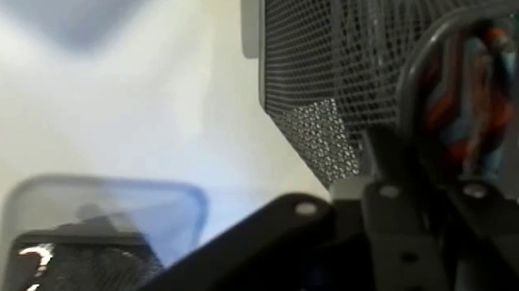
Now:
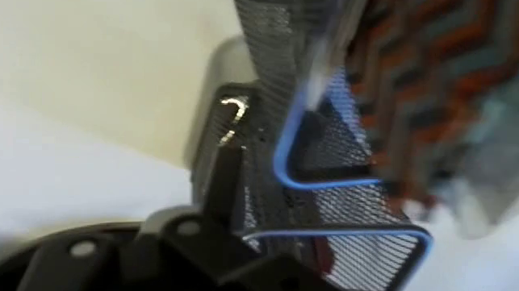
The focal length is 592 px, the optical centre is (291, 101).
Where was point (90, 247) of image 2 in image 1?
on the gripper
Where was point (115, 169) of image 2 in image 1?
out of view
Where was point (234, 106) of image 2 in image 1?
[41, 254]
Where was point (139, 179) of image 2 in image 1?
out of view
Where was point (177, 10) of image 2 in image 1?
out of view
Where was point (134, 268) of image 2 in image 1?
on the gripper
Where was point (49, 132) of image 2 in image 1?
out of view
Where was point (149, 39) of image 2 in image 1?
out of view
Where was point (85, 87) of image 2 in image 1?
out of view
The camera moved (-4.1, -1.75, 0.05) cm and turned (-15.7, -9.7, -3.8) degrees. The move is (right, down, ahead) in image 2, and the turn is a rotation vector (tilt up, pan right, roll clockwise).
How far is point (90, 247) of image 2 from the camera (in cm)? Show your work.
Match in image 1: it moves with the camera, so can't triangulate
Depth ≈ 10.8 cm
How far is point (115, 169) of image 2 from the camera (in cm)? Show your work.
Match in image 1: out of view, so can't triangulate
Depth ≈ 33.3 cm
